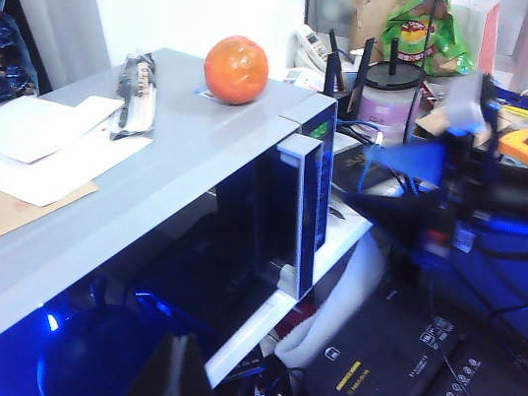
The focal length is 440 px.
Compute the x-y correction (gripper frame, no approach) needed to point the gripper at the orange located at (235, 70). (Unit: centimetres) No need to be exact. Right 2 cm and down 7 cm.
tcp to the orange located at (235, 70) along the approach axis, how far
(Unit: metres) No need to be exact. 0.42 m.
